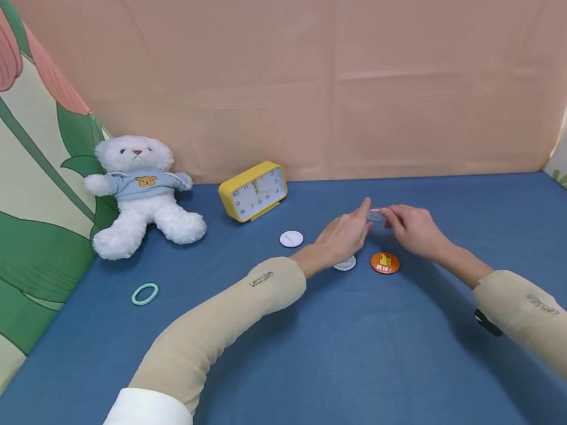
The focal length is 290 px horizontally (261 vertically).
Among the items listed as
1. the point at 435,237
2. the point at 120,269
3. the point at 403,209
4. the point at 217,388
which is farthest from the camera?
the point at 120,269

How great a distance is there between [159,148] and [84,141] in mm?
144

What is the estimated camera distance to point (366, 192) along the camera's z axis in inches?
28.21

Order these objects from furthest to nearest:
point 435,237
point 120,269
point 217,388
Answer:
point 120,269 → point 435,237 → point 217,388

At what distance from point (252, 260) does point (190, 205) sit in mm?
261

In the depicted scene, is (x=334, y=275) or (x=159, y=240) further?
(x=159, y=240)

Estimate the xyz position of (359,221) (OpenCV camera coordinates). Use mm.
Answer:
(128, 16, 481)

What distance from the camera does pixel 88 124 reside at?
63.4 cm

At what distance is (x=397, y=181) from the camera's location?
2.438 feet

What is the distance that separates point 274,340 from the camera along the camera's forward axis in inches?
17.21

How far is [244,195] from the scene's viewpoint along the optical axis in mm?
611

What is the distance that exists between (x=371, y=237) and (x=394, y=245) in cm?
4.5

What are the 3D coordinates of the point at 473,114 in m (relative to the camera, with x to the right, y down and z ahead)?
(0.385, -0.221, 0.579)

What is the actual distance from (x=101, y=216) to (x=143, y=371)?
1.491 ft

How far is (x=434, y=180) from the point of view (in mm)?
733

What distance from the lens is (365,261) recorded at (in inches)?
20.98

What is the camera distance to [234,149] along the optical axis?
67.4 centimetres

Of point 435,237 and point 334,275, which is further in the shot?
point 334,275

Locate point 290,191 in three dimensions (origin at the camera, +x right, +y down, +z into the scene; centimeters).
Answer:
(1.9, -5.7, 71.1)

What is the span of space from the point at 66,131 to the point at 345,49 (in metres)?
0.544

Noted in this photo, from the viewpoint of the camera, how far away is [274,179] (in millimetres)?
659

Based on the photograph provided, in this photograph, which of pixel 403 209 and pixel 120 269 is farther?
pixel 120 269

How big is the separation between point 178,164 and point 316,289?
475 millimetres
